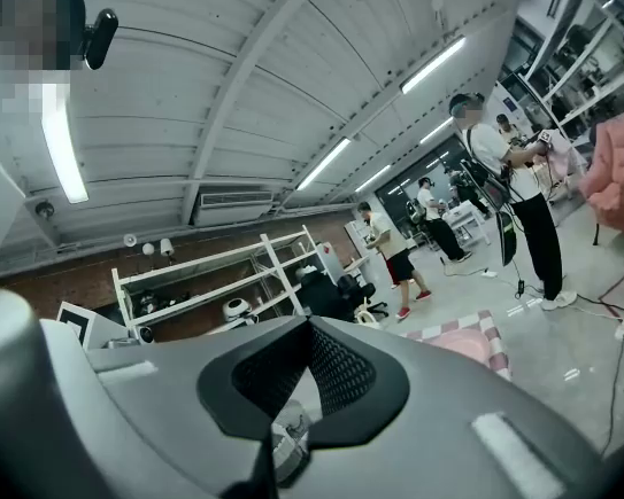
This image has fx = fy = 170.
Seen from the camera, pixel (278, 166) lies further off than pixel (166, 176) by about 102cm.
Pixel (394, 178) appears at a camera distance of 503cm.
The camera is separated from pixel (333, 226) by 505cm.
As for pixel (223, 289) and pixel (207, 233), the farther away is pixel (207, 233).
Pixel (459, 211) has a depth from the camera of 231cm.
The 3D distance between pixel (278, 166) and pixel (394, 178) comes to 417cm.
